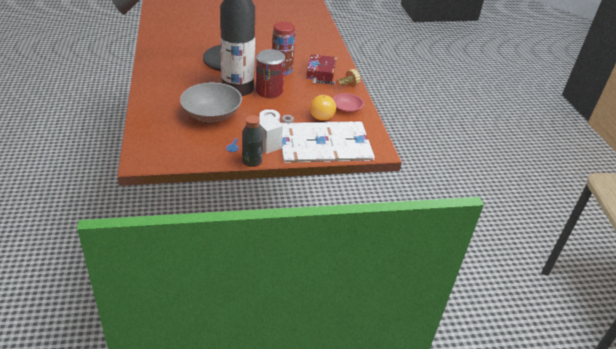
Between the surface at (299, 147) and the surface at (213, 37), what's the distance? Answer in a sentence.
That's roughly 0.6 m.
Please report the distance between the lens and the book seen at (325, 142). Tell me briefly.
Roughly 1.3 m from the viewpoint.
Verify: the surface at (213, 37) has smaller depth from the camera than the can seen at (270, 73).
No
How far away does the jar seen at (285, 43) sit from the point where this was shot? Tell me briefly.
1.5 m from the camera.
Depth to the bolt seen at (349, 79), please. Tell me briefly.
About 1.5 m.
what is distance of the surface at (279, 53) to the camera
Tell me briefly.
Depth: 1.4 m.
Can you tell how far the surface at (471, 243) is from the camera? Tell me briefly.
2.2 m from the camera.
